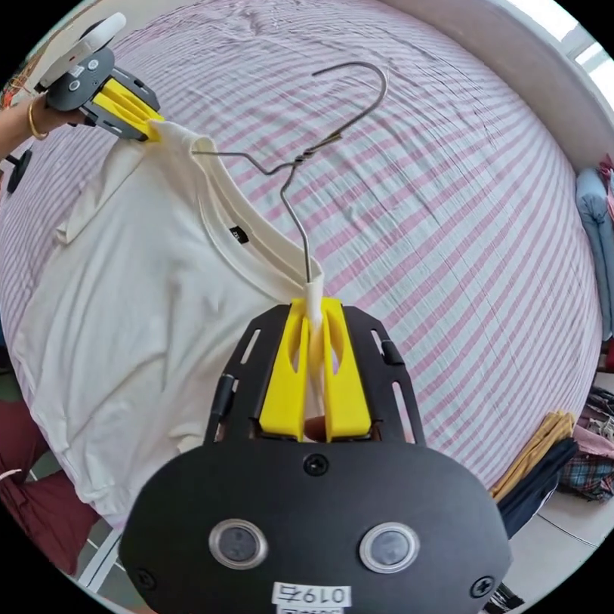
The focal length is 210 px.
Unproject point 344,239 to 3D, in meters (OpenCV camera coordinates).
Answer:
(0.039, -0.072, 0.215)

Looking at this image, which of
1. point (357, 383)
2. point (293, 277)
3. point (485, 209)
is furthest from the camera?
point (485, 209)

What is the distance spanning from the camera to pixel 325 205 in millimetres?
215

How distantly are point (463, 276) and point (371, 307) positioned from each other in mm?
135

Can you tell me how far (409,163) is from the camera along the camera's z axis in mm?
219

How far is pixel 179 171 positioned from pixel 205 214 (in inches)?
3.25

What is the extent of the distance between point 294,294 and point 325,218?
9.0 centimetres

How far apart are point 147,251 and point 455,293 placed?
370 mm

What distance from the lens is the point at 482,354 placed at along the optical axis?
0.727ft

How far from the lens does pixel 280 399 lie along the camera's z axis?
0.068 meters

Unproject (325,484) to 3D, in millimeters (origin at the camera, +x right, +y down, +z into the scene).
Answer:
(4, 43, 41)

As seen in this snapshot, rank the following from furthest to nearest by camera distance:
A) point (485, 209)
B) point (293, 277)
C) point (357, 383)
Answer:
point (485, 209)
point (293, 277)
point (357, 383)

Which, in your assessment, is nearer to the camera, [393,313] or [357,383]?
[357,383]

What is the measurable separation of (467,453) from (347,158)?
45.3cm

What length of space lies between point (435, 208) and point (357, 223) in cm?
11.2

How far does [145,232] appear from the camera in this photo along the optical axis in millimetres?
203

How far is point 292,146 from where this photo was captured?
21.8 cm

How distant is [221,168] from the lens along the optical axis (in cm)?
19.7

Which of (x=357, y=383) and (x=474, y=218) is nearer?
(x=357, y=383)

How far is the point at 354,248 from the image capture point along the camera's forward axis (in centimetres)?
21.5

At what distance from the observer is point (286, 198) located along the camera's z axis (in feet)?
0.705

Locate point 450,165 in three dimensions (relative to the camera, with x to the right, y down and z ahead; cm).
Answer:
(20.8, -20.6, 22.1)
